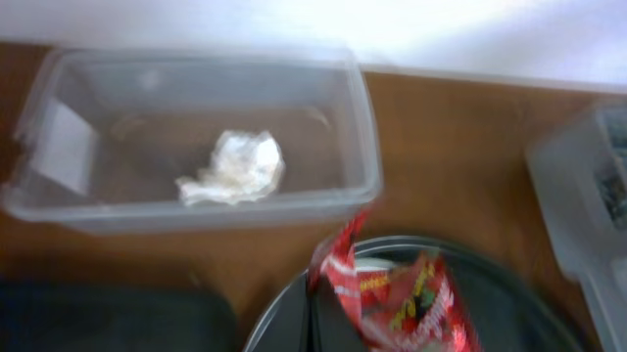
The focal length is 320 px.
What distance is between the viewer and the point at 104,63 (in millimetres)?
361

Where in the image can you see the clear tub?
(196, 210)

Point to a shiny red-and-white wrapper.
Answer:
[403,298]

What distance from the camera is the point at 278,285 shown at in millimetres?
324

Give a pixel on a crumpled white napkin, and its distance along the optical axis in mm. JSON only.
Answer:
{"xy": [233, 169], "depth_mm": 334}

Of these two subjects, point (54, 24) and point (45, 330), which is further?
point (54, 24)

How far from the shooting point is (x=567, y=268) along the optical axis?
34.8 centimetres

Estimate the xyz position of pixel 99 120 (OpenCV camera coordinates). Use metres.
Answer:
(-0.257, -0.068, 0.376)

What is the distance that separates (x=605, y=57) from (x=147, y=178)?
61.1 cm

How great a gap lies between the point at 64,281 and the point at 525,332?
0.47 m

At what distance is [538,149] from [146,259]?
0.47 metres

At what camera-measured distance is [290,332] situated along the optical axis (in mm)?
61

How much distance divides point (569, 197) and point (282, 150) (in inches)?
12.92

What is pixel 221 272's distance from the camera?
1.066 ft

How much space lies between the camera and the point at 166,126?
1.258ft

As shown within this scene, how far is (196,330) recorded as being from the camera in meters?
0.30

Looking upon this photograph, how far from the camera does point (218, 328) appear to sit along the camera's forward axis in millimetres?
306

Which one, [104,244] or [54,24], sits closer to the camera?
[104,244]

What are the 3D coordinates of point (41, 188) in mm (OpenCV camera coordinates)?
(-252, 10, 290)
